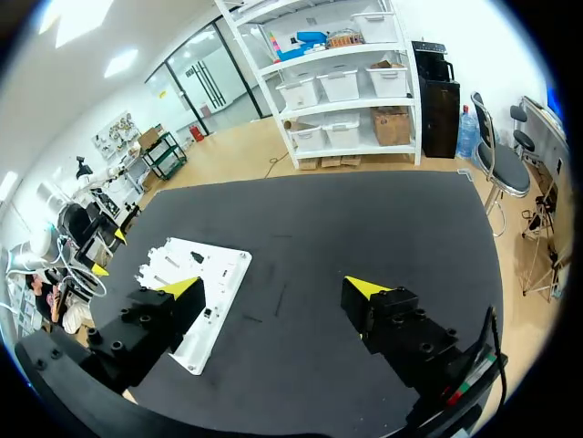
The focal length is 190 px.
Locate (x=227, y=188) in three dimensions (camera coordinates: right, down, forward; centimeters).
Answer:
(-16.1, -7.5, 56.1)

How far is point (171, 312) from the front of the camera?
0.223ft

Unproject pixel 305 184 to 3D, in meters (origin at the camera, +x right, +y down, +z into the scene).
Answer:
(0.057, -0.066, 0.442)

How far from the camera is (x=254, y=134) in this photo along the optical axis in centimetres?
267.8

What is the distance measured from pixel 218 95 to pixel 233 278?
3672 millimetres

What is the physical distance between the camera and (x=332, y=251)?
30.6cm

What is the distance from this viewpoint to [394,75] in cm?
83.4

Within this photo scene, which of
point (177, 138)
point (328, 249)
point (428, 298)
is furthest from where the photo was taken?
point (177, 138)

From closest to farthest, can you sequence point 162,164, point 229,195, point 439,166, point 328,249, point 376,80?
point 328,249 → point 229,195 → point 376,80 → point 439,166 → point 162,164

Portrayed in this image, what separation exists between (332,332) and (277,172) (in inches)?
66.28

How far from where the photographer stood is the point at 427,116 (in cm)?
97.2

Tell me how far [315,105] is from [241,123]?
247.4 cm

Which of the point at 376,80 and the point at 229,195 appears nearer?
the point at 229,195

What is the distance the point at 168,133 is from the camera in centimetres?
283.4

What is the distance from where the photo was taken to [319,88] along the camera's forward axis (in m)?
1.231

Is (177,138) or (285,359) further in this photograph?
(177,138)

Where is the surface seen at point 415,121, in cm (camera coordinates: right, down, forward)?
(96.0, -65.2, 100.8)

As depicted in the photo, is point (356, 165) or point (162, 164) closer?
point (356, 165)

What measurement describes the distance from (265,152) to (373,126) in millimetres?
1246

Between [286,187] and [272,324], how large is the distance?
0.307m

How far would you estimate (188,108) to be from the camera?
3.186 m

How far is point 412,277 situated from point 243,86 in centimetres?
352.8

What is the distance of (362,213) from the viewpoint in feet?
1.086
